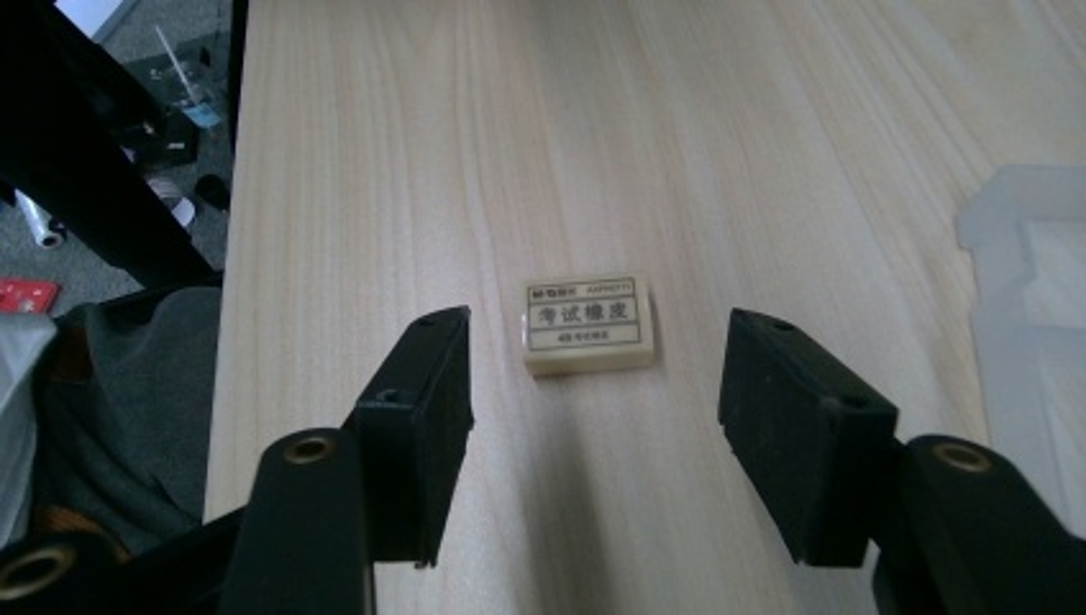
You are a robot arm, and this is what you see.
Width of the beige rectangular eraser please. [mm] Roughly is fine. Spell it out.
thirty-one millimetres

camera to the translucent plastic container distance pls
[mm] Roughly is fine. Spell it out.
one hundred forty-two millimetres

